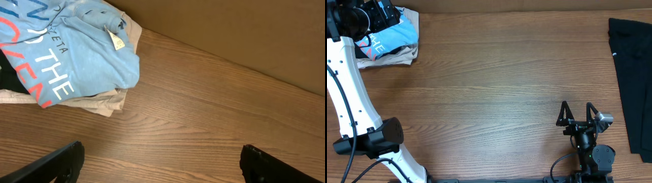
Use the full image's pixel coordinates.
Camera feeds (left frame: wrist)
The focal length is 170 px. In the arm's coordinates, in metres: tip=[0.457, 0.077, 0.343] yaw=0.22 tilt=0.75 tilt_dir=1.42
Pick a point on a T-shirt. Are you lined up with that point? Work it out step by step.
T-shirt: pixel (76, 55)
Going straight down, the gripper lands at: (117, 134)
Gap right in the picture: about -0.098 m
Gap up in the picture: about 0.150 m
Picture right, in the arm's axes = (cos(yaw), sin(yaw)) = (cos(0.22), sin(0.22)) = (0.976, 0.218)
Picture up, in the arm's axes = (-sin(yaw), cos(yaw)) = (-0.218, 0.976)
Move = gap right * picture right + gap up * picture up = -0.098 * (0.976, 0.218) + 0.150 * (-0.218, 0.976) = (-0.128, 0.125) m
New position = tip + move = (0.457, 0.077) + (-0.128, 0.125) = (0.329, 0.202) m
Length of the move = sqrt((-0.128)^2 + 0.125^2) = 0.179 m
Lined up (within 0.02 m)? 0.179 >= 0.02, so no
